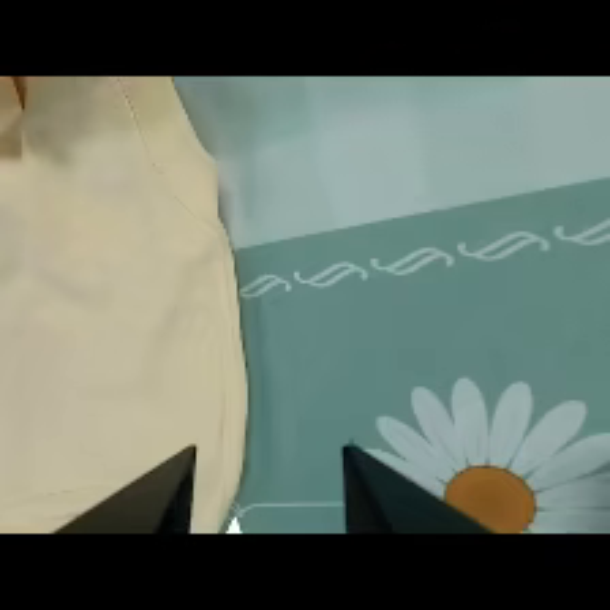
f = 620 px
depth check: the spot at pixel (113,516) beyond the spot at pixel (224,189)? -> Nope
depth check: the spot at pixel (336,137) beyond the spot at pixel (118,456)? -> Nope
depth check: the spot at pixel (137,221) beyond the spot at pixel (516,227)? -> Yep
Range to the spot at pixel (333,219)? Use millimetres. -> 267 millimeters
